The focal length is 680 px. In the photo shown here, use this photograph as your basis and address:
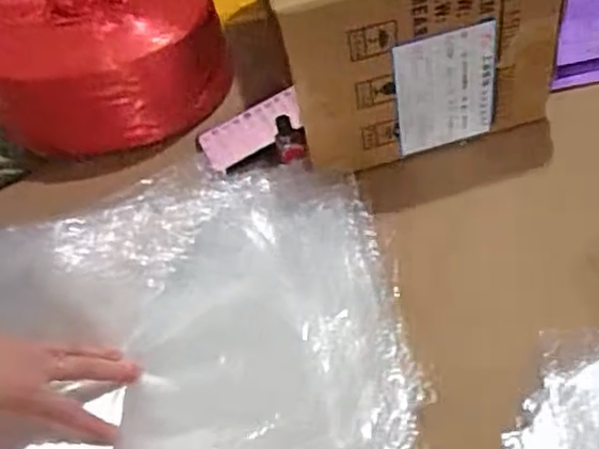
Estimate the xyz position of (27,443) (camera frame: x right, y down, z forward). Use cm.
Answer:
(-21.5, 17.5, 61.7)

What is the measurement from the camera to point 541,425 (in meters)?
0.550

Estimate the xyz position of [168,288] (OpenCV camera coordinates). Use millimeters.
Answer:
(-121, 60, 695)

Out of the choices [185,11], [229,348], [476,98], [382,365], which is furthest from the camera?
[185,11]

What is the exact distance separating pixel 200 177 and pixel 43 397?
9.40 inches

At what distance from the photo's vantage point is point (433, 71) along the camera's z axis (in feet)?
2.195

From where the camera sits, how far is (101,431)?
2.079ft

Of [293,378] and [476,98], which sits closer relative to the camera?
[293,378]

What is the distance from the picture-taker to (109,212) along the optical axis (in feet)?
2.296

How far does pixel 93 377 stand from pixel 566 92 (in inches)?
23.65

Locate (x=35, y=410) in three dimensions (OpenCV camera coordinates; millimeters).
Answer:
(-207, 148, 610)

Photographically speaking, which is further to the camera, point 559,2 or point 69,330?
point 69,330

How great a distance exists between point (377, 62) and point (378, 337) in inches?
10.17

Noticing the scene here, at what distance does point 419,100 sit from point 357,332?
0.253 metres

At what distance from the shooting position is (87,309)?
27.40 inches

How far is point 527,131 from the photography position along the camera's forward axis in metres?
0.763

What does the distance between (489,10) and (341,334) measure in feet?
1.083

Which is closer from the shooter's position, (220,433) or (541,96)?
(220,433)

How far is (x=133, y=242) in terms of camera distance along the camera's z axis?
70.2 centimetres

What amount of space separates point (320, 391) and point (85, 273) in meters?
0.265

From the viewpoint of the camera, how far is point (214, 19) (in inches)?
36.91

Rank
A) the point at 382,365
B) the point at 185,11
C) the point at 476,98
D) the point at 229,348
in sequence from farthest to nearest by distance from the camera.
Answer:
the point at 185,11
the point at 476,98
the point at 229,348
the point at 382,365

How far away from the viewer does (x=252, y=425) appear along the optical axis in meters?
0.584
